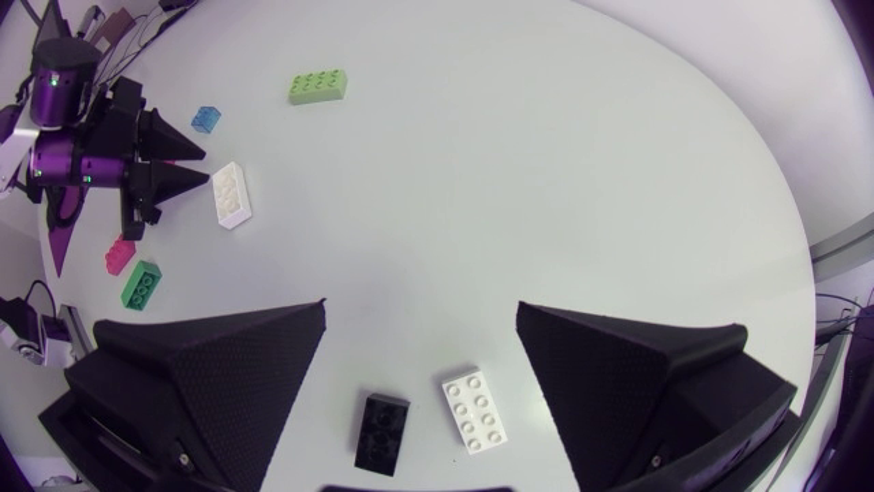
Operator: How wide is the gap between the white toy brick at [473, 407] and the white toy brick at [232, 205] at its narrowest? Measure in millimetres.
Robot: ~231 mm.
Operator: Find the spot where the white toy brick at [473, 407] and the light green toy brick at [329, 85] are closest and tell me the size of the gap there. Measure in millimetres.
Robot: ~292 mm.
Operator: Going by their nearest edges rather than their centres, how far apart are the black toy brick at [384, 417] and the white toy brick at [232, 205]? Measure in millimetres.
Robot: ~200 mm.
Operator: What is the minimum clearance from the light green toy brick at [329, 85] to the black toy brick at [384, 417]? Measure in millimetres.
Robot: ~289 mm.
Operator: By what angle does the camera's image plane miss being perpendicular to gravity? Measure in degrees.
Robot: ~15°.
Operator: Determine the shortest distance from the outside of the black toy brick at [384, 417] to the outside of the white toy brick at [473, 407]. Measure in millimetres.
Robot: ~26 mm.
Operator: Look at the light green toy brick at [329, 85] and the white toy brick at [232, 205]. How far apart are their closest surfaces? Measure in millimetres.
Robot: ~95 mm.
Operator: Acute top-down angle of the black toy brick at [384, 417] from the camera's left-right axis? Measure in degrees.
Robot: ~80°.
